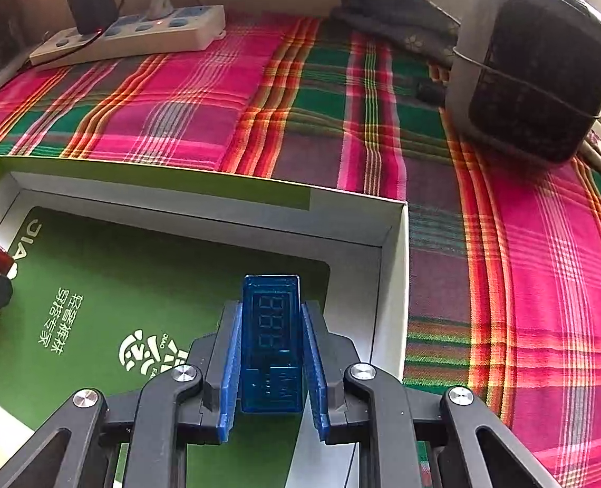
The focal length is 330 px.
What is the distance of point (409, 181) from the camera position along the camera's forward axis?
0.587 feet

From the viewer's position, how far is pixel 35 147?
18.5 centimetres

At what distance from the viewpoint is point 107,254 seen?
142 millimetres

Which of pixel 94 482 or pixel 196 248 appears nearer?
pixel 94 482

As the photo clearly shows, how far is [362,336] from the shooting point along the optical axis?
0.129 meters

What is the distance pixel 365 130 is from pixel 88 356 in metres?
0.203

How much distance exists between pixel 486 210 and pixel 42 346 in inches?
9.88

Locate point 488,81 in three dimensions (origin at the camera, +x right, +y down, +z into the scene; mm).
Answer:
(118, -96, 156)

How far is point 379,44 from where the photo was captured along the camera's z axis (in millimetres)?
277

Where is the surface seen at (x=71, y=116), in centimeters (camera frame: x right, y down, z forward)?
(-18.7, -10.4, 20.3)

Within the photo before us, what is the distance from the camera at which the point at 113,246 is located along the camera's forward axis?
14.4cm

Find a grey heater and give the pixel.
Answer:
(534, 65)

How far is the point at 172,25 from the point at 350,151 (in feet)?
0.740

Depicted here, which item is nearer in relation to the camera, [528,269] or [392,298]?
[392,298]

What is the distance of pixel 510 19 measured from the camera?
0.395ft

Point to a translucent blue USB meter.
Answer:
[271,340]

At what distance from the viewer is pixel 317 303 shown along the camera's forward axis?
4.54 inches

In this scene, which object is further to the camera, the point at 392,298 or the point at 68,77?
the point at 68,77

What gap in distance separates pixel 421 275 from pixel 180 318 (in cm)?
11.1
